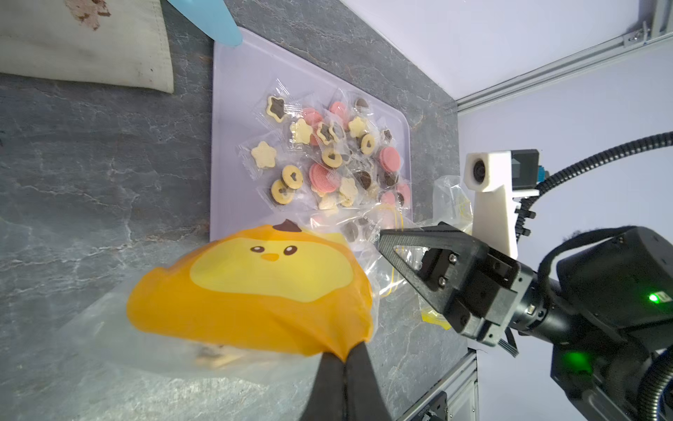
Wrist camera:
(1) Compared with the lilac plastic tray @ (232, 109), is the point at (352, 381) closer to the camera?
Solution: Yes
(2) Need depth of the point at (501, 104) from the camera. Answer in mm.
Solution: About 693 millimetres
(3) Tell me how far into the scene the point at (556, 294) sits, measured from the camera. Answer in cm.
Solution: About 19.0 centimetres
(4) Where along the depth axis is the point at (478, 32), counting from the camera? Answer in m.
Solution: About 0.511 metres
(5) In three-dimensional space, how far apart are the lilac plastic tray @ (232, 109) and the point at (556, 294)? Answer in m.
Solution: About 0.350 metres
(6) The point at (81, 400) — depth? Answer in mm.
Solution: About 184 millimetres
